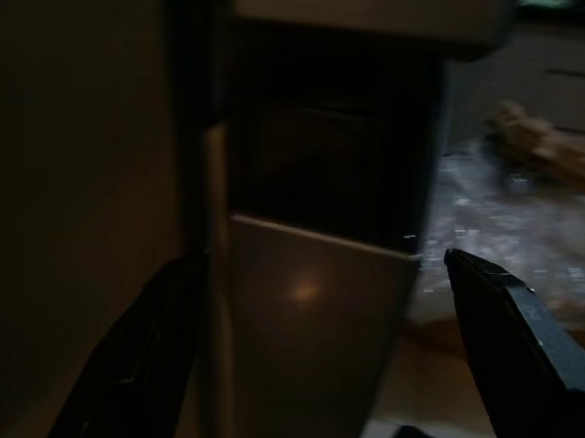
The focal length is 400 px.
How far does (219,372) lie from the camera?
12.5 centimetres

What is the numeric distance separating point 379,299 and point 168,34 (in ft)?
0.250

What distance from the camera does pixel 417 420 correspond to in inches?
35.88

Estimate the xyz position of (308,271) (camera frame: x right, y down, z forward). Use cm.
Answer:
(0.4, 1.3, 10.1)

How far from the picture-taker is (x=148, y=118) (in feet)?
0.298

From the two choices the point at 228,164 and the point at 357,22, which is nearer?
the point at 357,22

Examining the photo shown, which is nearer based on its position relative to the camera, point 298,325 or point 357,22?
point 357,22

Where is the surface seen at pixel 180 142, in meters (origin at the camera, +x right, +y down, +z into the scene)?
(-0.026, -0.018, 0.092)

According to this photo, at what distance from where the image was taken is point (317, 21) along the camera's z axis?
6.7 cm

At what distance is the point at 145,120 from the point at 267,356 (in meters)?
0.075

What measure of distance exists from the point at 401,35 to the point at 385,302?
0.199ft

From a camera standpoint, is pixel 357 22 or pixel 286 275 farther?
pixel 286 275

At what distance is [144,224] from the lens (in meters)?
0.105

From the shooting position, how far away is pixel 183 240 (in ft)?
0.345

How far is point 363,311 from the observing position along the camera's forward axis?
3.99 inches

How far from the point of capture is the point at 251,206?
0.097 m

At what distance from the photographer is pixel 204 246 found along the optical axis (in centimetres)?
10.3

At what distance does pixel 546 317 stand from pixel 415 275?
2.7 centimetres

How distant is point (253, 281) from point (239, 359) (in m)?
0.032

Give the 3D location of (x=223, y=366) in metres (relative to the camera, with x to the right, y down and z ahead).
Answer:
(-0.021, 0.046, 0.123)
